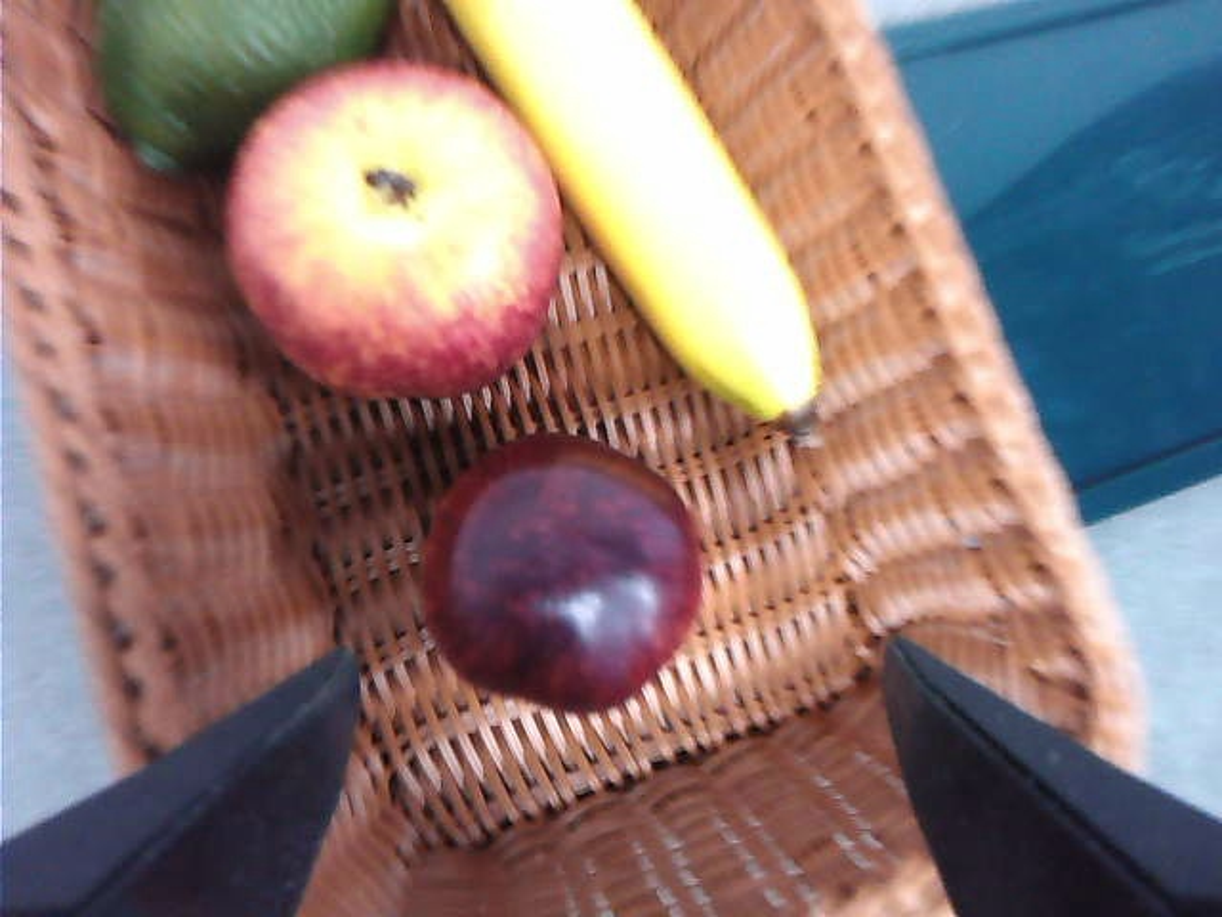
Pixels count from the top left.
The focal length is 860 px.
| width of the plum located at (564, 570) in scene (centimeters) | 6 |
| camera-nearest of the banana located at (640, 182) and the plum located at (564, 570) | plum |
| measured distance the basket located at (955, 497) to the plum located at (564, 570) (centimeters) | 10 |
